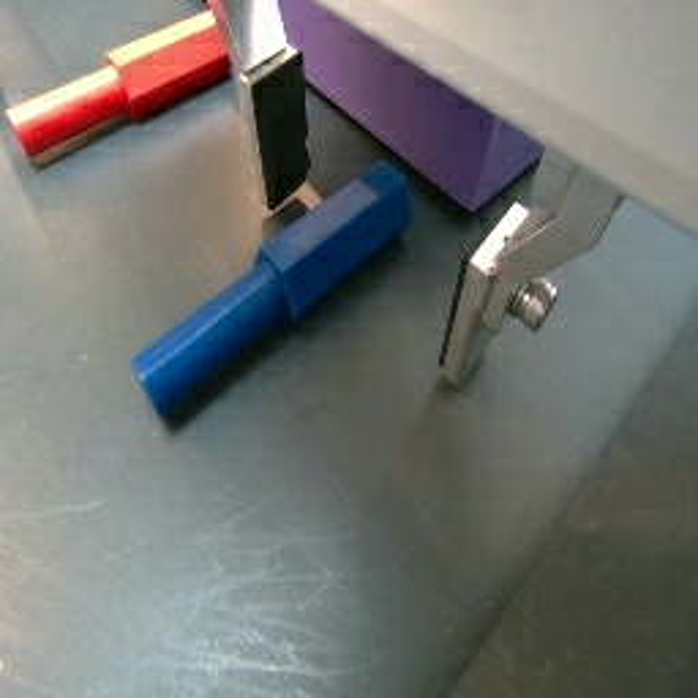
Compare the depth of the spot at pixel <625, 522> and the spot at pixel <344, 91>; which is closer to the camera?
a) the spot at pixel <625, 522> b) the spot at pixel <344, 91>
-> a) the spot at pixel <625, 522>
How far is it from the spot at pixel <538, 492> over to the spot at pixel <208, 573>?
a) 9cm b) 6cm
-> a) 9cm
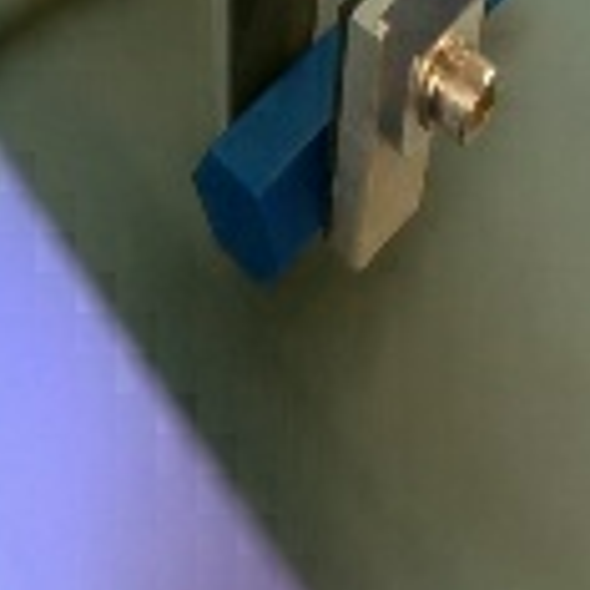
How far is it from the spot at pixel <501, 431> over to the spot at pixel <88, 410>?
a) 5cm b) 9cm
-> b) 9cm
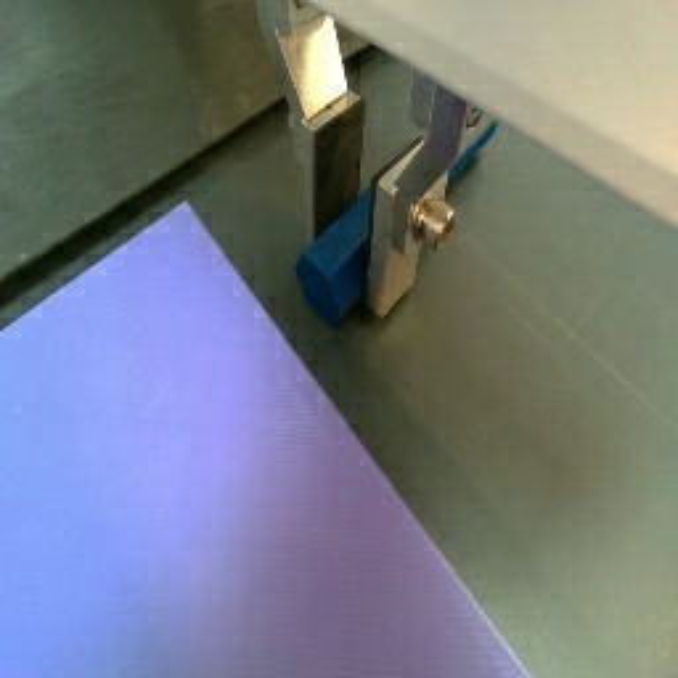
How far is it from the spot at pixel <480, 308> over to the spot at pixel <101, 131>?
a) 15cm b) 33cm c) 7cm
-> a) 15cm
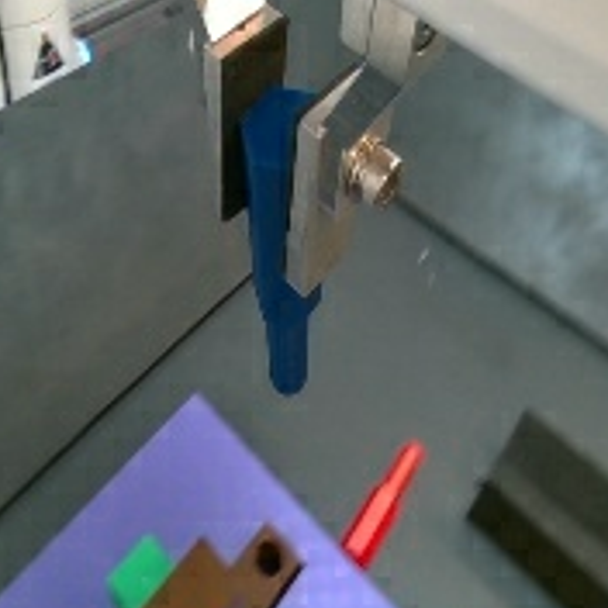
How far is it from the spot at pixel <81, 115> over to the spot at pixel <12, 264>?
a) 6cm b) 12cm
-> b) 12cm
